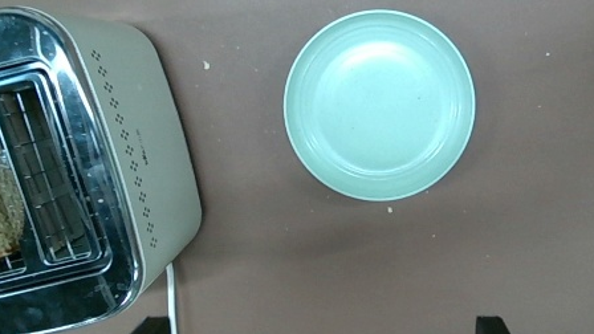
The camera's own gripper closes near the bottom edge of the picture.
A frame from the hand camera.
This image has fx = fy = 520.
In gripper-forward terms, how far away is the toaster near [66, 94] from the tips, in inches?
8.4 inches
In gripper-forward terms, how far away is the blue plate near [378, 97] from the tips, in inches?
15.4 inches
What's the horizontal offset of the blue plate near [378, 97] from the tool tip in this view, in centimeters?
right by 3.1 centimeters
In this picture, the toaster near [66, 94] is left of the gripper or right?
left
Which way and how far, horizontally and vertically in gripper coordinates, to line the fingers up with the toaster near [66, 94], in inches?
left by 7.9 inches, up by 2.8 inches
